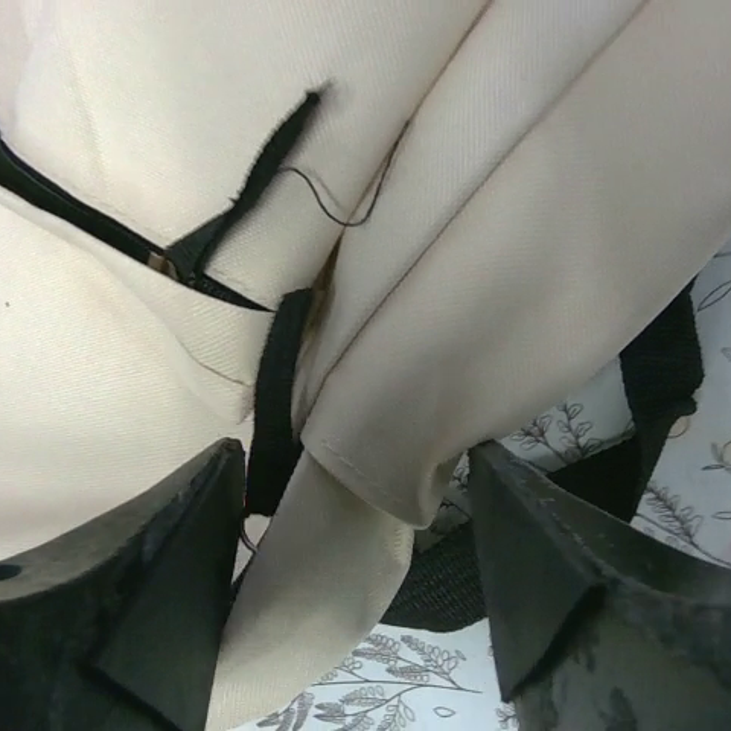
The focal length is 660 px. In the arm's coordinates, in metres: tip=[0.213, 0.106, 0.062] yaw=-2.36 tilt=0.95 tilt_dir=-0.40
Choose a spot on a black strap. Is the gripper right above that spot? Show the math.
Black strap: at (439, 605)
Spot straight below the gripper: (354, 453)
Error right in the image: about 0.002 m
Error up in the image: about -0.049 m
Image right, in the arm's axes = (cos(yaw), sin(yaw)) = (cos(-2.36), sin(-2.36)) = (-0.710, -0.704)
Image up, in the arm's axes = (-sin(yaw), cos(yaw)) = (0.704, -0.710)
Move = error right * image right + error up * image up = 0.002 * (-0.710, -0.704) + (-0.049) * (0.704, -0.710) = (-0.036, 0.033) m
Target = tip + move = (0.213, 0.106) + (-0.036, 0.033) = (0.177, 0.139) m
Length of the move = sqrt((-0.036)^2 + 0.033^2) = 0.049 m
Lined up (within 0.02 m)? 0.049 >= 0.02, so no
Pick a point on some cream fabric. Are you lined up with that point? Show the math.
Cream fabric: at (22, 373)
Spot straight below the gripper: (354, 453)
Error right in the image: about -0.137 m
Error up in the image: about 0.017 m
Image right, in the arm's axes = (cos(yaw), sin(yaw)) = (cos(-2.36), sin(-2.36)) = (-0.710, -0.704)
Image up, in the arm's axes = (-sin(yaw), cos(yaw)) = (0.704, -0.710)
Move = error right * image right + error up * image up = -0.137 * (-0.710, -0.704) + 0.017 * (0.704, -0.710) = (0.109, 0.084) m
Target = tip + move = (0.213, 0.106) + (0.109, 0.084) = (0.322, 0.190) m
Length of the move = sqrt(0.109^2 + 0.084^2) = 0.138 m
Lined up (within 0.02 m)? 0.138 >= 0.02, so no
